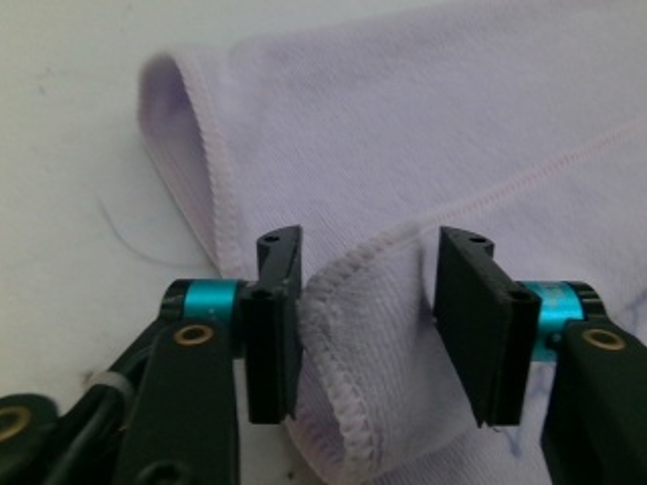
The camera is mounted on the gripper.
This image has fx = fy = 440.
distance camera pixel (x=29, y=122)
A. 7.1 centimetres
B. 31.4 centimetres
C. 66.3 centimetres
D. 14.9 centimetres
D. 14.9 centimetres

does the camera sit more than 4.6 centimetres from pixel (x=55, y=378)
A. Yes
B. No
A. Yes

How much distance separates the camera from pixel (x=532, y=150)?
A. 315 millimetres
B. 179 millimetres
B. 179 millimetres

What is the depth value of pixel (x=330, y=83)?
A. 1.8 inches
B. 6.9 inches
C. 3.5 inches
B. 6.9 inches

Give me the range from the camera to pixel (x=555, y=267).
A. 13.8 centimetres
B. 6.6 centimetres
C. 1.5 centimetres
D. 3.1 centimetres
A. 13.8 centimetres

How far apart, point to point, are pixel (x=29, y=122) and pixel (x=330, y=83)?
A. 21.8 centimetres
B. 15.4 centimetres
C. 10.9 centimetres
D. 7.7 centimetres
C. 10.9 centimetres

